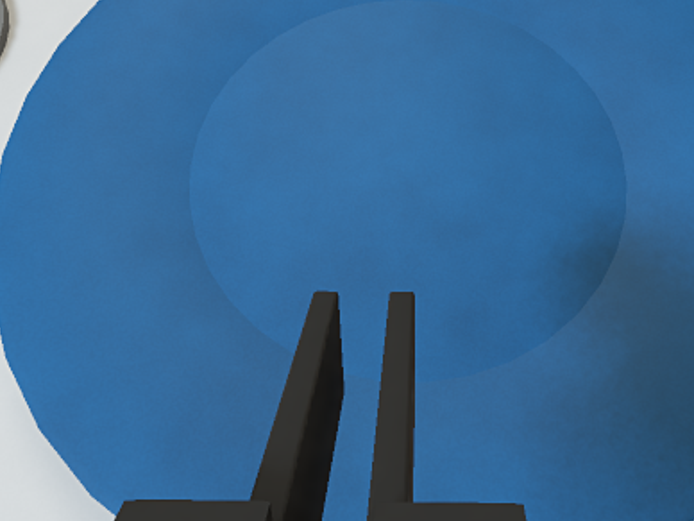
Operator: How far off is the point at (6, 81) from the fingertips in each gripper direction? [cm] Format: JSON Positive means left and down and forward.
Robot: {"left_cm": 14.3, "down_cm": -1.2, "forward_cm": 13.3}
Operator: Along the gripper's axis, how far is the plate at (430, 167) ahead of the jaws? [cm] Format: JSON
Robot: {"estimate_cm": 10.8}
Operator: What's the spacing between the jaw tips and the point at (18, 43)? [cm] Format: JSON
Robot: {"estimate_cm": 20.7}
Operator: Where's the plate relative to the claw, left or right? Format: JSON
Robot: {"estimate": "right"}
